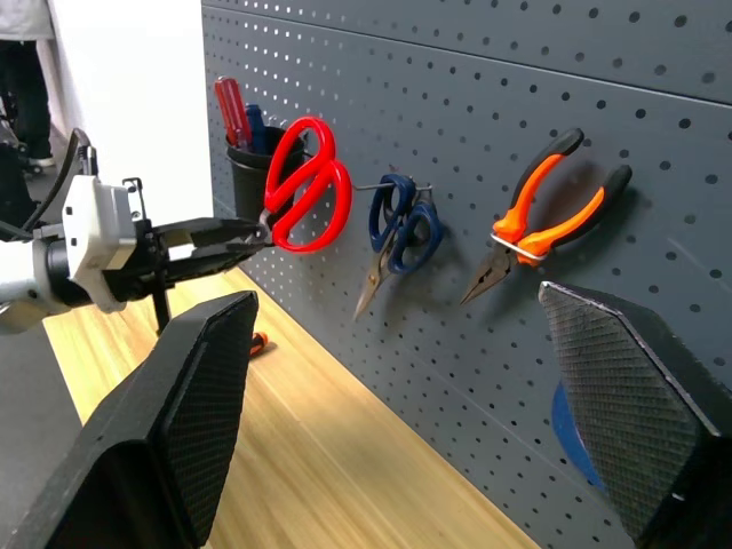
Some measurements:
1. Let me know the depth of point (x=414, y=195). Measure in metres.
~0.396 m
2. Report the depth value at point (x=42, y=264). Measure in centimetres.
~29.8 cm
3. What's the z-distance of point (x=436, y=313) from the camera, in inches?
~18.0 in
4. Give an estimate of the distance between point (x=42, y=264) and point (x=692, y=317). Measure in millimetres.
~423 mm
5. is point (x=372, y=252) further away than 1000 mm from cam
Nope
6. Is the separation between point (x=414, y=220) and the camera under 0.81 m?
Yep
